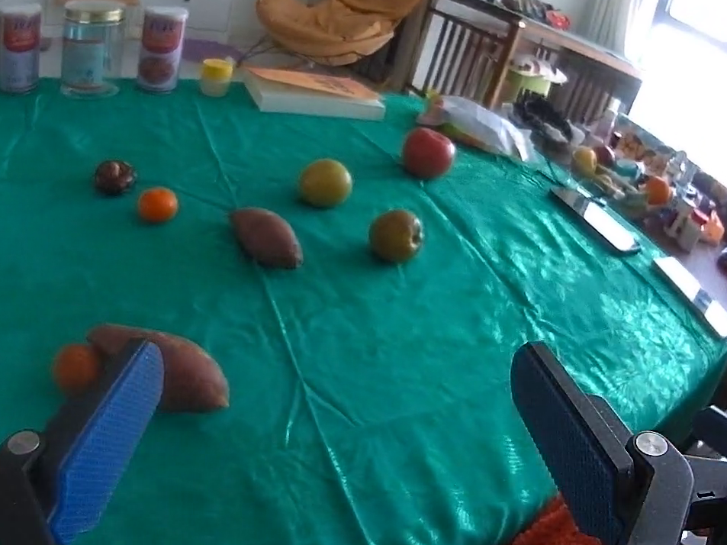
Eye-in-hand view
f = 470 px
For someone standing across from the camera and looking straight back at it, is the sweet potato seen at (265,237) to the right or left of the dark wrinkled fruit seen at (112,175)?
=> left
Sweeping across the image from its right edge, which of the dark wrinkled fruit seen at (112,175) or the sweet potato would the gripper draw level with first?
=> the sweet potato
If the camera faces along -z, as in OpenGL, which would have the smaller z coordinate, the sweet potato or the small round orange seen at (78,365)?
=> the sweet potato
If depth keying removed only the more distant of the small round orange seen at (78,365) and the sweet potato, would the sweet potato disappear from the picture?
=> yes
